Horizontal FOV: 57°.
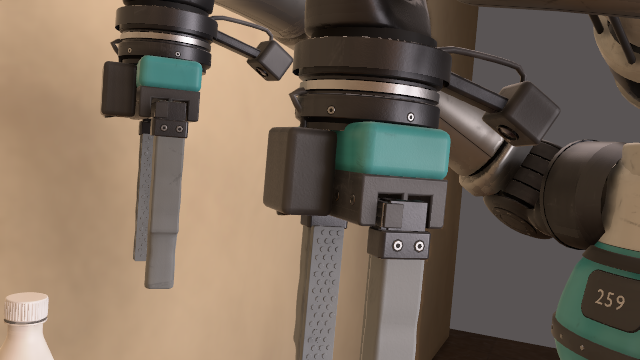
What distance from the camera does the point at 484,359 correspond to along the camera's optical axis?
3.715 m

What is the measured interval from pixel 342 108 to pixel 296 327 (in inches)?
4.99

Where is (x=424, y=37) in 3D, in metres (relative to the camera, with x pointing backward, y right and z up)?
(-0.246, 0.043, 0.059)

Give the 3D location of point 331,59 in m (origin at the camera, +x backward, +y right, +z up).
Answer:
(-0.236, 0.005, 0.048)

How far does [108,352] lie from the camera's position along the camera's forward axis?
3.239 feet

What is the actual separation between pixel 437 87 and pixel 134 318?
0.916 m

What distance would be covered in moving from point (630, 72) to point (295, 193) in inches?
15.46

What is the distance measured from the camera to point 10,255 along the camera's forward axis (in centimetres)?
79.5

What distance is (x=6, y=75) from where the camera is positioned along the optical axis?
765mm

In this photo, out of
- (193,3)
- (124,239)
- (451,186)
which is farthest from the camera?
(451,186)

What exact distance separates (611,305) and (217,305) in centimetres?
91.3

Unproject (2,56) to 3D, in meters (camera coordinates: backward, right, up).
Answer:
(-0.757, -0.404, 0.157)

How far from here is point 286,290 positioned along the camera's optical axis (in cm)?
160.9

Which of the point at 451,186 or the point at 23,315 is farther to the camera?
the point at 451,186

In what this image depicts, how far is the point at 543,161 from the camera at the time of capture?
678mm

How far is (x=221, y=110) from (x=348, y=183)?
3.387ft

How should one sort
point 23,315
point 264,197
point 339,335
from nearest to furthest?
point 264,197, point 23,315, point 339,335

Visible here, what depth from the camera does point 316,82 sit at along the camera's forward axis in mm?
246

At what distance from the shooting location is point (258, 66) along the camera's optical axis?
0.452 m

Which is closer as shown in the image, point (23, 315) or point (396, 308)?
point (396, 308)

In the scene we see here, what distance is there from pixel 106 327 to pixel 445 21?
2600mm

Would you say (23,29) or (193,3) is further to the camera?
(23,29)

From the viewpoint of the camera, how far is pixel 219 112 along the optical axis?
122.8 cm
